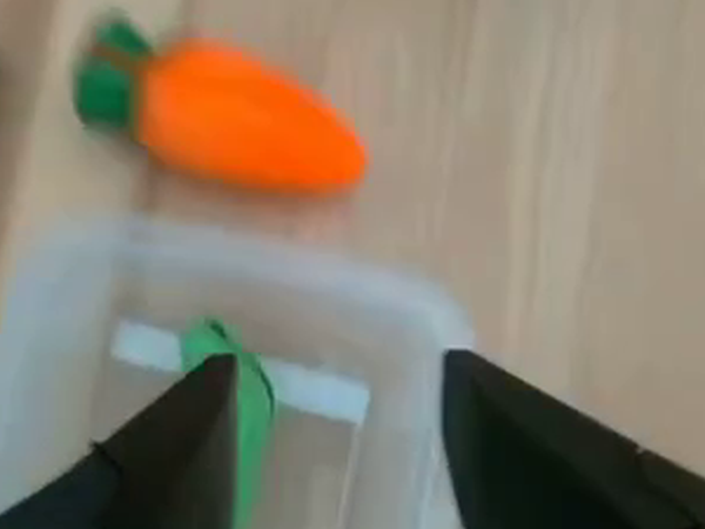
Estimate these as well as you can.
Query: Compared to the carrot, is the green elongated toy pod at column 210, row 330 down or up on screen?
[A] up [B] down
Result: B
Query: Is the carrot under 23 millimeters wide?
[A] Yes [B] No
Result: B
